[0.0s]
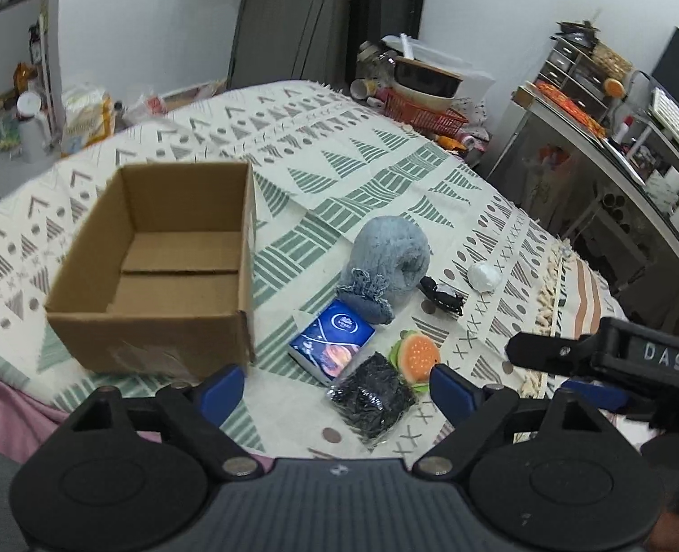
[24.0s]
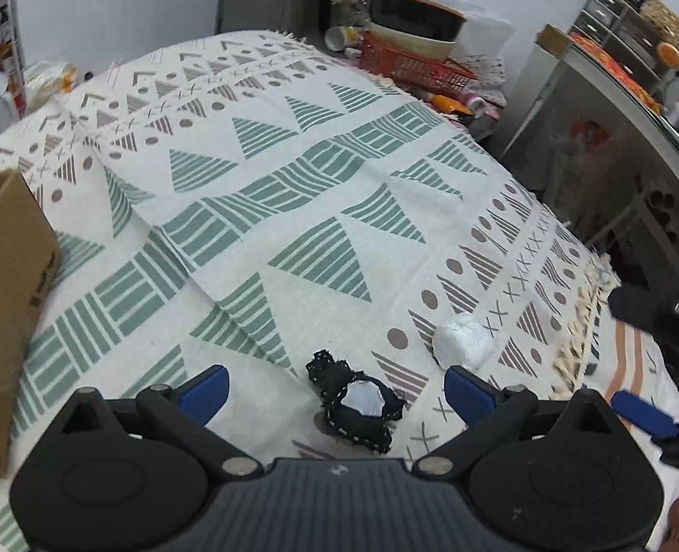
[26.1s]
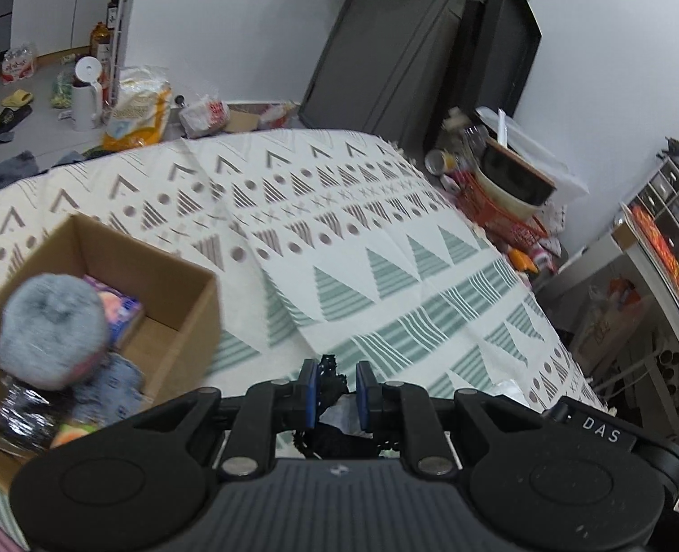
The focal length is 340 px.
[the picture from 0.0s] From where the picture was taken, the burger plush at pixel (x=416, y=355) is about three hundred millimetres away.
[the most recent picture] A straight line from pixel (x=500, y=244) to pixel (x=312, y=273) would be three hundred ninety-nine millimetres long.
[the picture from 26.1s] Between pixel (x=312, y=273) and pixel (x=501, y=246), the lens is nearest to pixel (x=312, y=273).
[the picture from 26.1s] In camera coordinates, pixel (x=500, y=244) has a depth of five hundred eighty-one millimetres.
